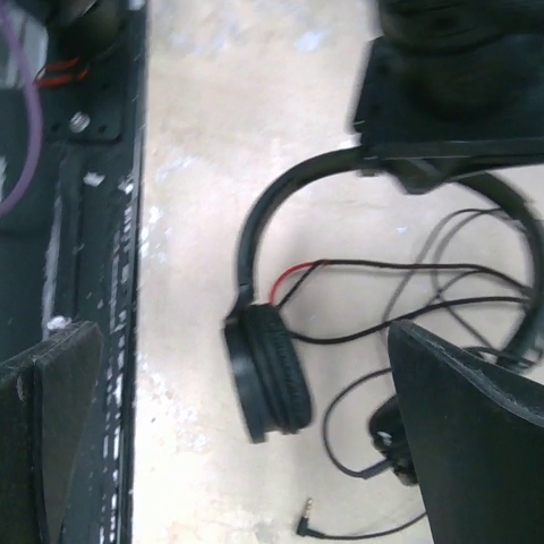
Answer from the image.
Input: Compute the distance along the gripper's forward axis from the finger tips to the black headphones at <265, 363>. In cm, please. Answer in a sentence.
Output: The black headphones at <265, 363> lies ahead of the gripper tips, along the gripper axis, by 3.2 cm.
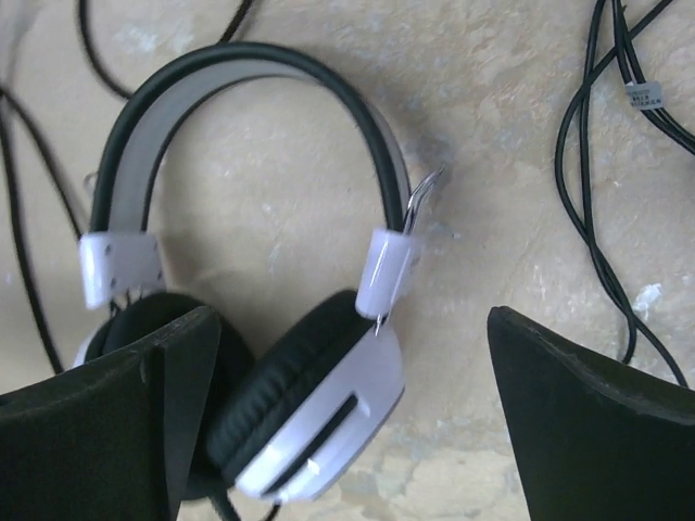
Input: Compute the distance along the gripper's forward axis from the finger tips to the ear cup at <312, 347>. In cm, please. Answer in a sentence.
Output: The ear cup at <312, 347> lies ahead of the gripper tips, along the gripper axis, by 0.7 cm.
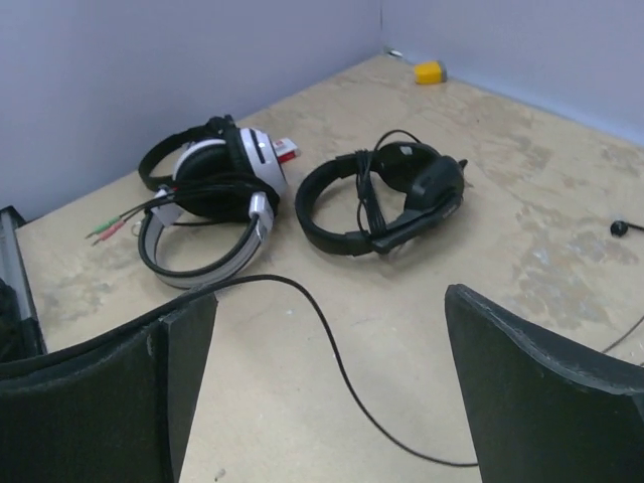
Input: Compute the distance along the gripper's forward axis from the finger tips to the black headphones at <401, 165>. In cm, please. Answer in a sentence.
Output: The black headphones at <401, 165> lies ahead of the gripper tips, along the gripper axis, by 32.1 cm.
